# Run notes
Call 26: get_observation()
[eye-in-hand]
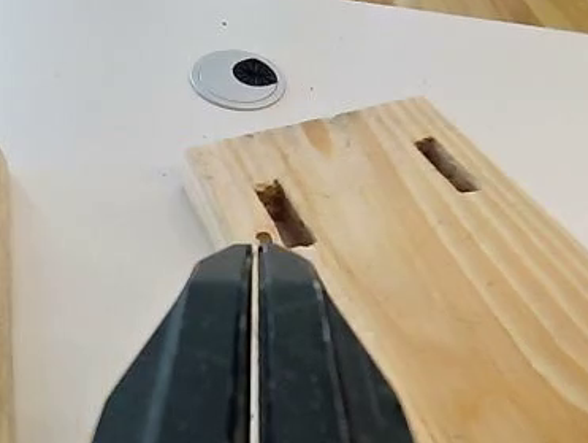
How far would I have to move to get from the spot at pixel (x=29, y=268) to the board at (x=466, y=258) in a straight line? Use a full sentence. The real-world distance between the spot at pixel (x=29, y=268) and the board at (x=466, y=258) is approximately 16.8 cm.
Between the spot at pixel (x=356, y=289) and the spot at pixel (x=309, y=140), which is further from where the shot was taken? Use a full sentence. Of the spot at pixel (x=309, y=140) and the spot at pixel (x=356, y=289), the more distant from the viewpoint is the spot at pixel (x=309, y=140).
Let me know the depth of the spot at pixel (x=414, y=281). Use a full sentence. Looking through the camera, the spot at pixel (x=414, y=281) is about 17.3 cm away.
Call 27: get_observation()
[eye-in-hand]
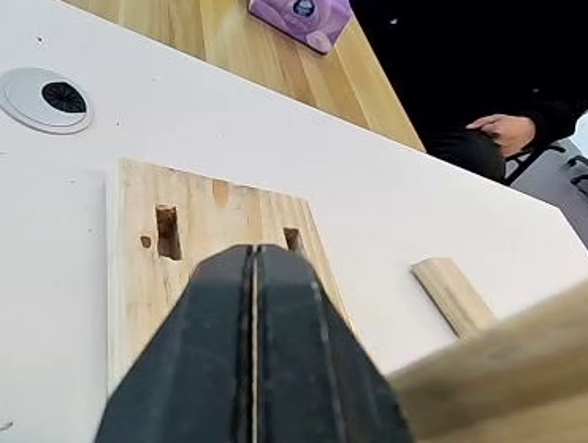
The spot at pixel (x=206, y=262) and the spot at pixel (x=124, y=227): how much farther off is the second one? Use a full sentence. Relative to the camera, the spot at pixel (x=124, y=227) is deeper than the spot at pixel (x=206, y=262) by 17.0 cm.
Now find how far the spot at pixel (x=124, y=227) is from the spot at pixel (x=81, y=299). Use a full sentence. From the spot at pixel (x=81, y=299) to the spot at pixel (x=124, y=227) it is 4.4 cm.
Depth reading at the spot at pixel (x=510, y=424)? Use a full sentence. Relative to the camera, the spot at pixel (x=510, y=424) sits at a depth of 8.5 cm.
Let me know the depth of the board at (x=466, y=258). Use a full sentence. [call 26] Relative to the camera, the board at (x=466, y=258) sits at a depth of 18.5 cm.
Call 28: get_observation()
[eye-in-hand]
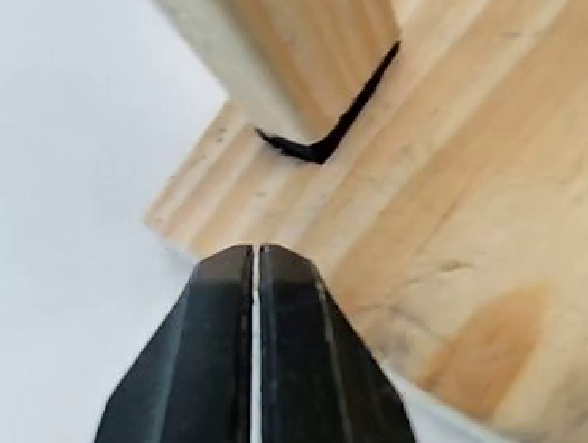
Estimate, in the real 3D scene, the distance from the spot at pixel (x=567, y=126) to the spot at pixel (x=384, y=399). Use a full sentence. In the real scene, the spot at pixel (x=567, y=126) and the spot at pixel (x=384, y=399) are separated by 8.3 cm, point to point.
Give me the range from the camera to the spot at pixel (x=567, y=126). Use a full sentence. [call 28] The distance from the camera to the spot at pixel (x=567, y=126) is 11.4 cm.
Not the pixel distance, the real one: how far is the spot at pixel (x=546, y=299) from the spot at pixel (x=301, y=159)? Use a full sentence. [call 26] As the crow flies, the spot at pixel (x=546, y=299) to the spot at pixel (x=301, y=159) is 10.3 cm.
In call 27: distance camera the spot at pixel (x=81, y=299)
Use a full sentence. The camera is separated from the spot at pixel (x=81, y=299) by 23.3 cm.
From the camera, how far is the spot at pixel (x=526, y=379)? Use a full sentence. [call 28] The depth of the spot at pixel (x=526, y=379) is 9.8 cm.
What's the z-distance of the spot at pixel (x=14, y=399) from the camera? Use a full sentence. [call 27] The z-distance from the camera to the spot at pixel (x=14, y=399) is 19.0 cm.
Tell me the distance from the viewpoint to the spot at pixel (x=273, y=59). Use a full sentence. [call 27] The image puts the spot at pixel (x=273, y=59) at a depth of 58.1 cm.
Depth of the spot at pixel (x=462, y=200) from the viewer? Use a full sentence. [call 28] Measured from the camera, the spot at pixel (x=462, y=200) is 11.1 cm away.
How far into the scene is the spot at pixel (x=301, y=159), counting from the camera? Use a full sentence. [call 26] The distance from the camera to the spot at pixel (x=301, y=159) comes out to 20.5 cm.
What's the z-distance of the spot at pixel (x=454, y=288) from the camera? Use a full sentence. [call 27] The spot at pixel (x=454, y=288) appears at a camera distance of 41.1 cm.
